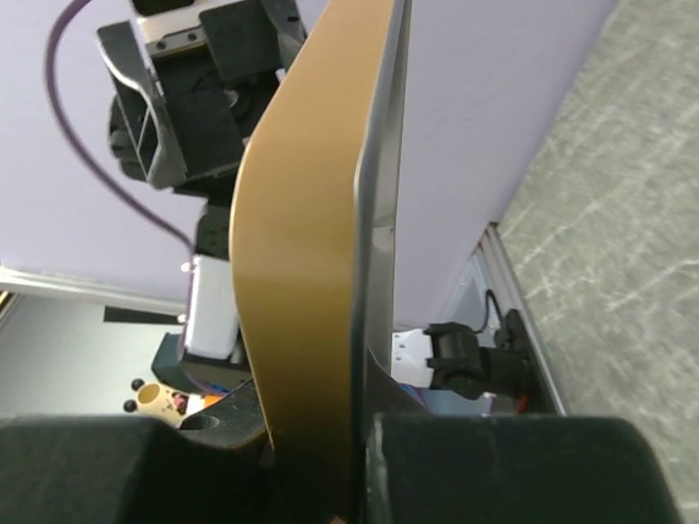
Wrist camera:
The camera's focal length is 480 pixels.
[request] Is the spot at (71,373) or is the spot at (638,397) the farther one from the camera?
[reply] The spot at (71,373).
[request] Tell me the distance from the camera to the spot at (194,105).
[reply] 30.1 centimetres.
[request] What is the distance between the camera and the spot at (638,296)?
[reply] 48.9 centimetres.
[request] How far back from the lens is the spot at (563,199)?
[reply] 65.3 centimetres.
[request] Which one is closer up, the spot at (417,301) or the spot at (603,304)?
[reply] The spot at (603,304).
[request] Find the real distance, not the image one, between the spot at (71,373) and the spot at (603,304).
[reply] 295.4 centimetres.
